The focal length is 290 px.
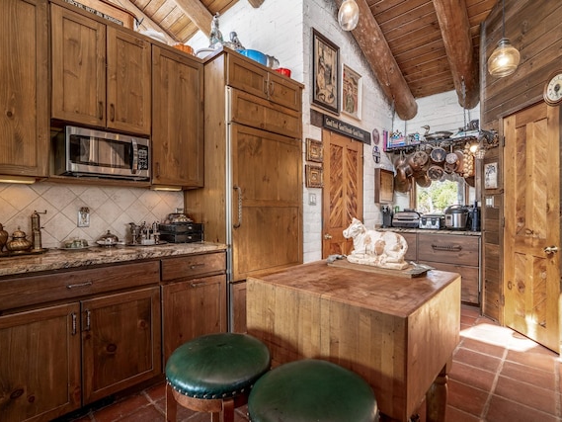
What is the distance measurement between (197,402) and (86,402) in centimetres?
119

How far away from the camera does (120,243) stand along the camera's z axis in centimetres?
248

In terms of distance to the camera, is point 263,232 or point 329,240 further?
point 329,240

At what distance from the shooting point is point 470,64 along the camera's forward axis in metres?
4.01

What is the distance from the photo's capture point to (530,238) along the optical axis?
9.25ft

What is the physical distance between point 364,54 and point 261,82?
2.46m

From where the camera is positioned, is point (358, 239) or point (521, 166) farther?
point (521, 166)

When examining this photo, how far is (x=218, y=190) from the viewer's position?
2.53 metres

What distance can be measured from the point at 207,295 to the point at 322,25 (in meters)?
3.20

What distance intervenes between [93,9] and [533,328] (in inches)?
182

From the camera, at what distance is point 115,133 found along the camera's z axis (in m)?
2.16

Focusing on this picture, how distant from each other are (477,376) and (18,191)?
358cm

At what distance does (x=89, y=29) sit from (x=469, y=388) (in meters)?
3.62

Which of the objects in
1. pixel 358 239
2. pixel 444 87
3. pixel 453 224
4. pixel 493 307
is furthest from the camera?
pixel 444 87

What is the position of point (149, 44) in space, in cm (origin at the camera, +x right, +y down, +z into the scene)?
(-104, -131, 232)

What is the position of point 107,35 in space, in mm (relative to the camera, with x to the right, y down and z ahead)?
(-1245, -1258, 2098)

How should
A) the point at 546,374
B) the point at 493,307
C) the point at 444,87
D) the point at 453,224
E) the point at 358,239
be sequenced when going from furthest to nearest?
the point at 444,87
the point at 453,224
the point at 493,307
the point at 546,374
the point at 358,239

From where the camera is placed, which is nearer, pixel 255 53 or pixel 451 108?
pixel 255 53

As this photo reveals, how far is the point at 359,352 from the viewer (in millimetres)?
1093

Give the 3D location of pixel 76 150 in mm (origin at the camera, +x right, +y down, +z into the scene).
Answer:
(-1379, -406, 1975)

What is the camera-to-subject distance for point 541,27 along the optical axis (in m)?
2.69

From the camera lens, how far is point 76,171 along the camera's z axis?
6.45 feet

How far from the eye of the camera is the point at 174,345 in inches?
83.6
